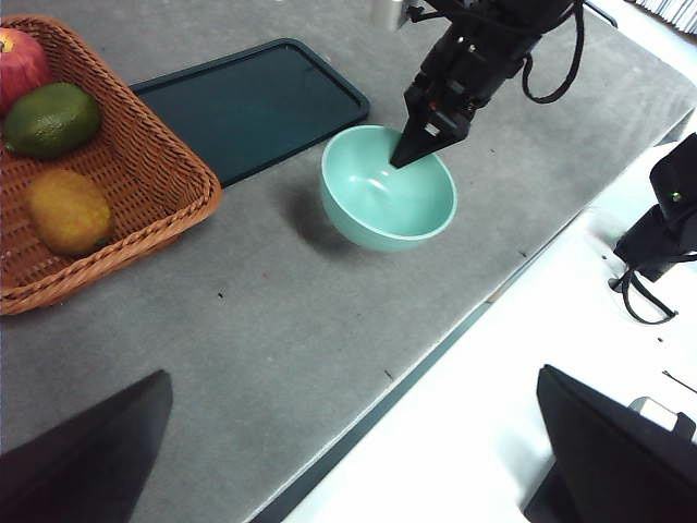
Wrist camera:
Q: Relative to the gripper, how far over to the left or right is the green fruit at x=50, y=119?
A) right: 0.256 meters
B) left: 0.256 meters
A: B
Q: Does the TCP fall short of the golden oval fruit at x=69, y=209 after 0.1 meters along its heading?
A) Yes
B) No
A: A
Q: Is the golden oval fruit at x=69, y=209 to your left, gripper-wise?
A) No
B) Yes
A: B
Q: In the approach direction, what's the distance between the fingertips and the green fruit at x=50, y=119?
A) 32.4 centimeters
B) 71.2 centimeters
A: A
